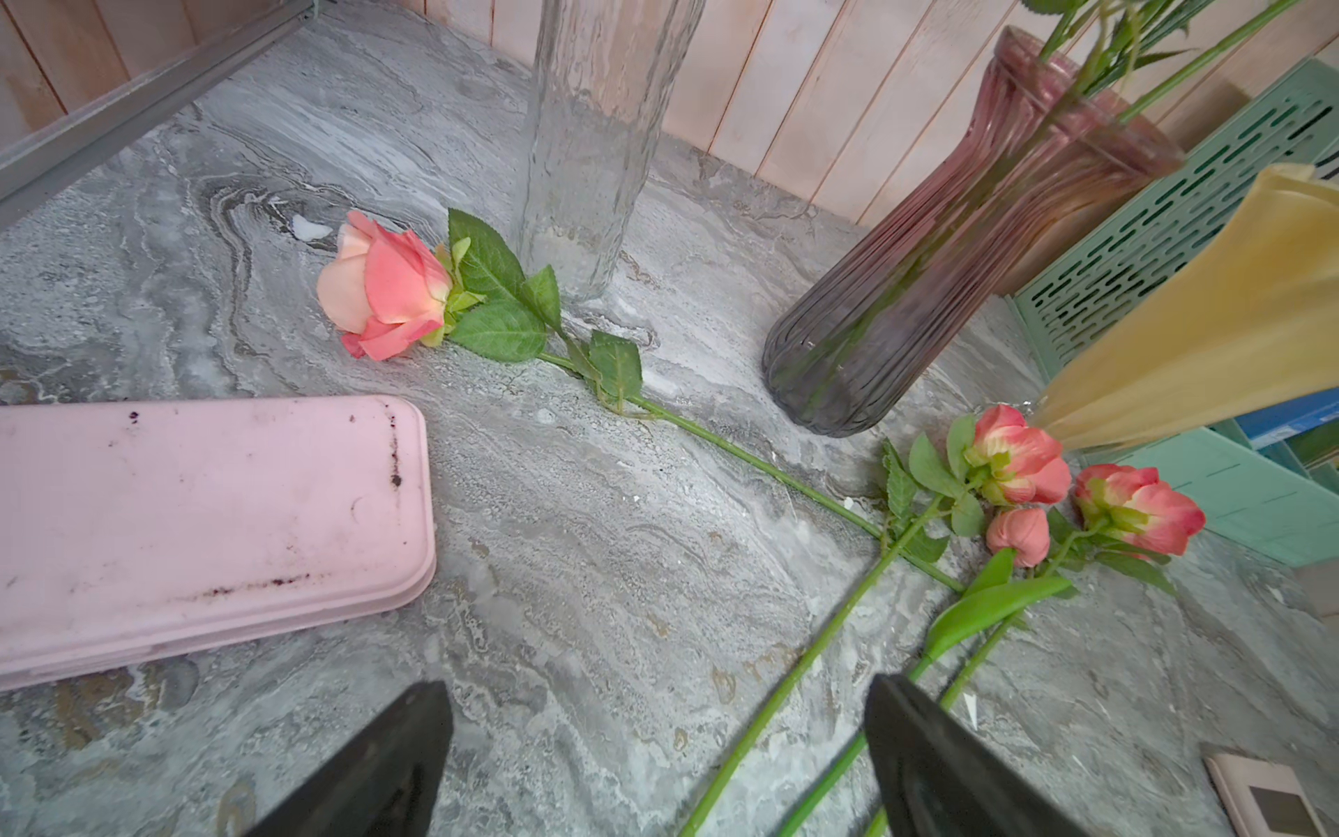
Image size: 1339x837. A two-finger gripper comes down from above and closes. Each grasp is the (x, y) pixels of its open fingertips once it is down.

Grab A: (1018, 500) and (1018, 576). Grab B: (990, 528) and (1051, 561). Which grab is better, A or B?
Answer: B

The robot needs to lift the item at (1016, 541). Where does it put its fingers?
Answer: [[981, 523], [1053, 547]]

